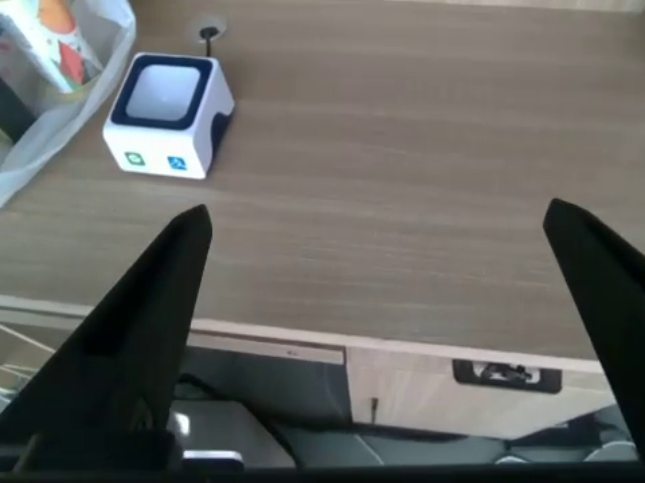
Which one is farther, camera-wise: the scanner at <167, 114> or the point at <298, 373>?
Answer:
The point at <298, 373>
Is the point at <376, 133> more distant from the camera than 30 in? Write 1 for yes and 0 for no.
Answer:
0
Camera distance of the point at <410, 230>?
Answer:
About 16.8 in
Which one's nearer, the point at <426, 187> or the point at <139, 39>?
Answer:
The point at <426, 187>
